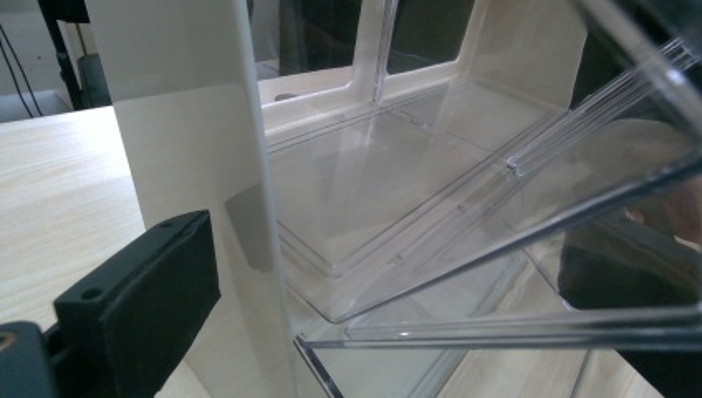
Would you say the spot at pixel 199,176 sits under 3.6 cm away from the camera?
no
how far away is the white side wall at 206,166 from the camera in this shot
8.1 cm
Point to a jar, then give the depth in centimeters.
not in view
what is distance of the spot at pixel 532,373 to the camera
23.5 cm
